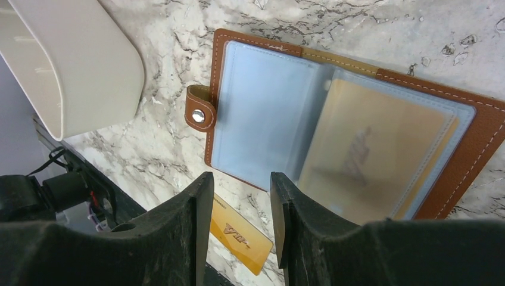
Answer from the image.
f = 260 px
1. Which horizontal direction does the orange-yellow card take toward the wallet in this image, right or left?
right
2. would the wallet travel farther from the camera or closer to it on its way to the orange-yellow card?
farther
